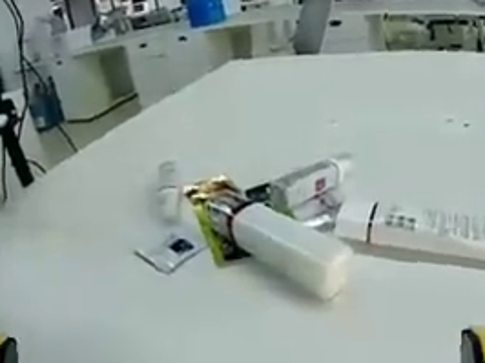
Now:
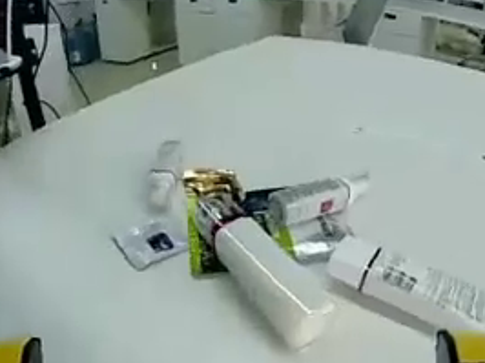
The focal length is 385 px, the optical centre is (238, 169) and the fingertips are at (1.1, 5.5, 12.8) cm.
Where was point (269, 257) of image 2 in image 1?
[285, 230]
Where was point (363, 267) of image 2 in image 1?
[366, 221]
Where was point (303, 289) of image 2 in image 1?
[322, 248]
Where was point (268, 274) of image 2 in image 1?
[289, 244]
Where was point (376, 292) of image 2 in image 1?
[383, 240]
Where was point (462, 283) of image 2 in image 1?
[456, 214]
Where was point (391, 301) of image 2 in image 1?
[398, 244]
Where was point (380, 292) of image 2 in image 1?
[386, 239]
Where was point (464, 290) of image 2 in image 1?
[459, 219]
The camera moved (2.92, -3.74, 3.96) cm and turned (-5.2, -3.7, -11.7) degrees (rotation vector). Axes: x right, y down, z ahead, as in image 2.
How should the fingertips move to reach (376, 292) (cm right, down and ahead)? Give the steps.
In image 1: (383, 240)
Lens distortion: too large to triangulate
Estimated depth ≈ 28.1 cm
Right of the camera ≈ 10.9 cm
Down from the camera ≈ 9.8 cm
Offset = (right, down, depth) - fingertips = (10.9, 9.8, 28.1) - (1.1, 5.5, 12.8) = (9.8, 4.3, 15.3) cm
Between the fingers? no
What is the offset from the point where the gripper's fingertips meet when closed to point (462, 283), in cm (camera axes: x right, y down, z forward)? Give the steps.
In image 1: (456, 214)
Lens distortion: too large to triangulate
Estimated depth ≈ 26.6 cm
Right of the camera ≈ 18.2 cm
Down from the camera ≈ 9.3 cm
Offset = (right, down, depth) - fingertips = (18.2, 9.3, 26.6) - (1.1, 5.5, 12.8) = (17.1, 3.8, 13.8) cm
Between the fingers? no
